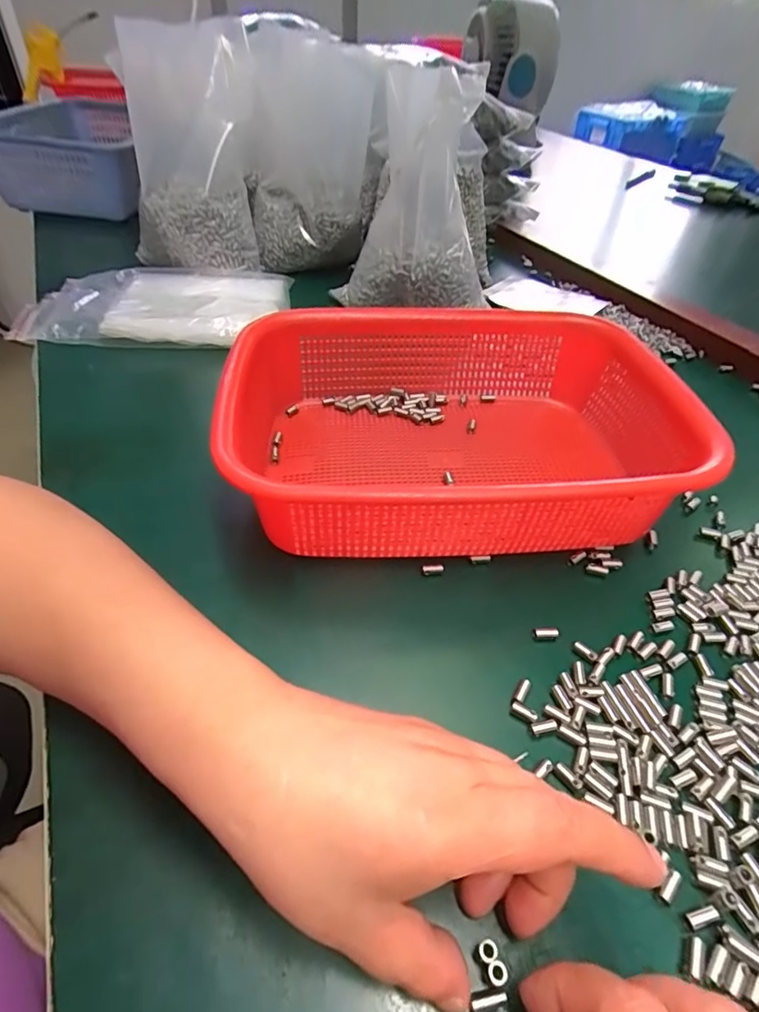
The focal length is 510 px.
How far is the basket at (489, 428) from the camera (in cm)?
34.2
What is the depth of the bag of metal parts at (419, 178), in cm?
46.5
